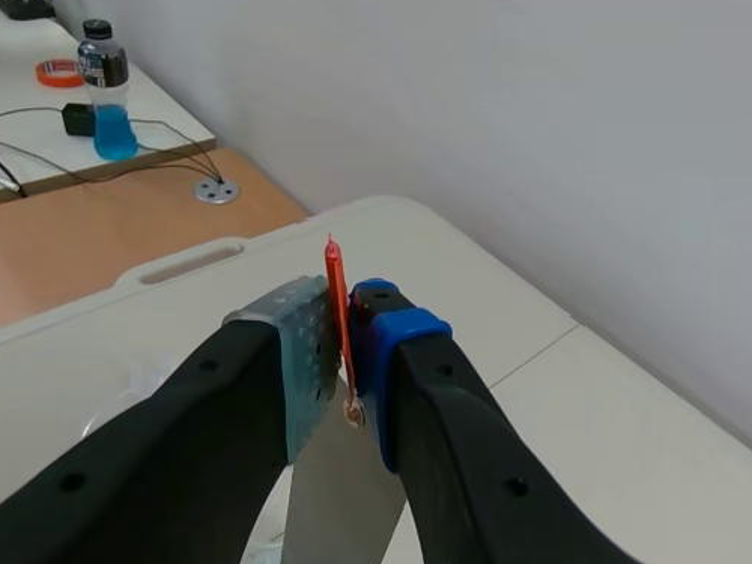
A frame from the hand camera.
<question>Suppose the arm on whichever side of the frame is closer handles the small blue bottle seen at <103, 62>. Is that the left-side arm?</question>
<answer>yes</answer>
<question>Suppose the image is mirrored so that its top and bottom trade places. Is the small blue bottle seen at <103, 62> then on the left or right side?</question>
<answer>left</answer>
